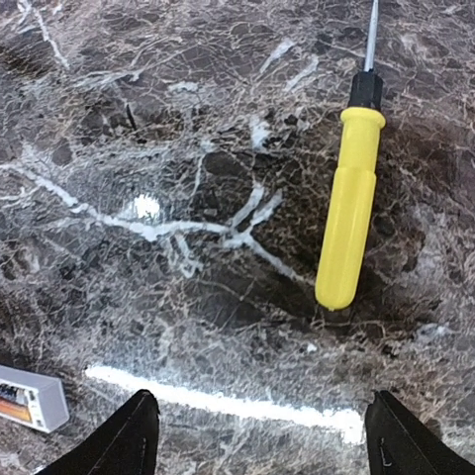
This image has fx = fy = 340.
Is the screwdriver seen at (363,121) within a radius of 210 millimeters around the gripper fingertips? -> yes
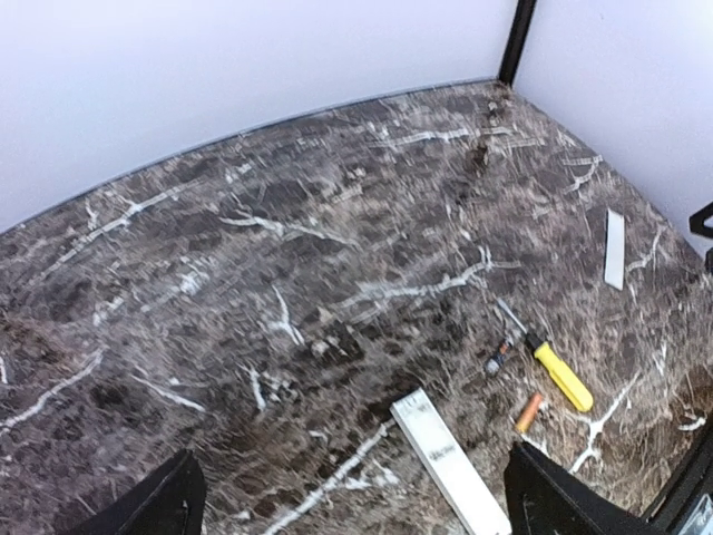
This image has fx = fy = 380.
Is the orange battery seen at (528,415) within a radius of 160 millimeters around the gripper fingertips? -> no
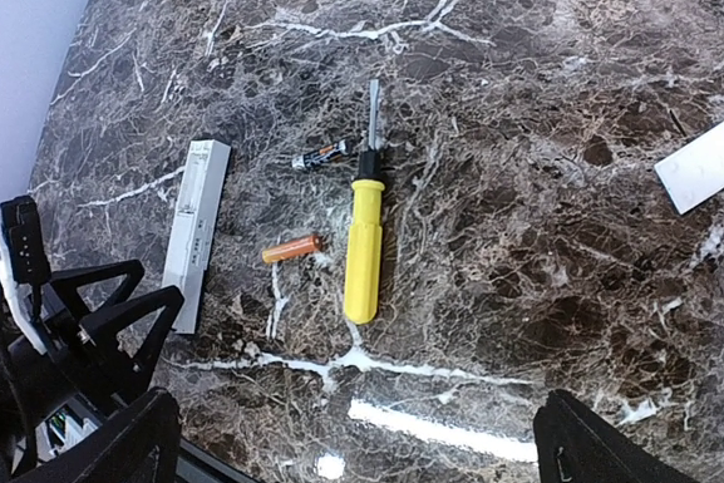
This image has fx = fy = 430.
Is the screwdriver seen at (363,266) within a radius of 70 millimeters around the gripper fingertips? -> no
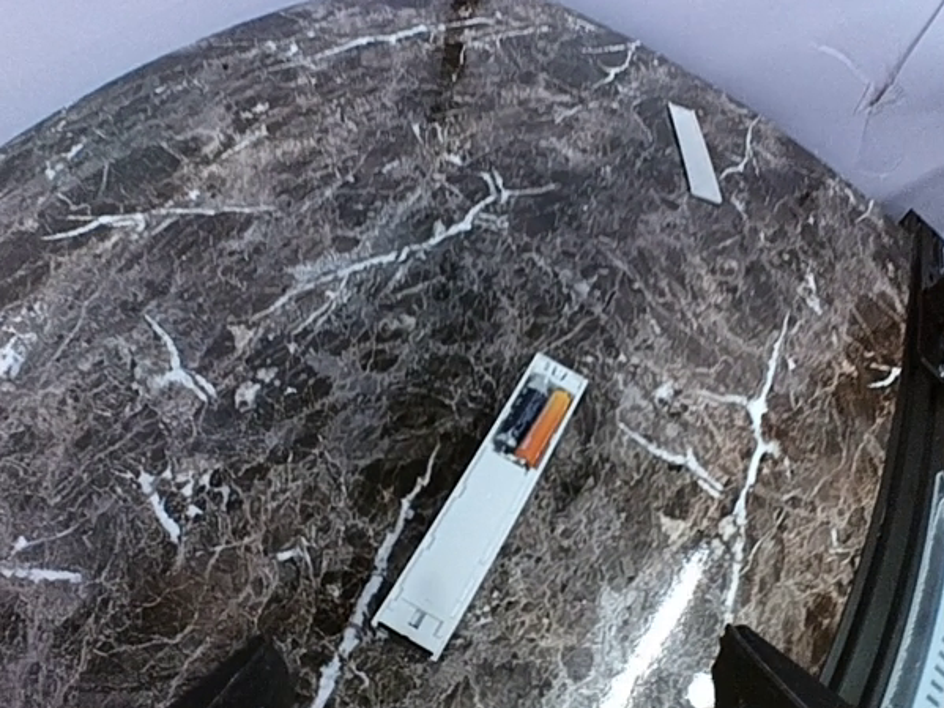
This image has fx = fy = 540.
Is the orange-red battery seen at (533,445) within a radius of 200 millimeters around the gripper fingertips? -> yes
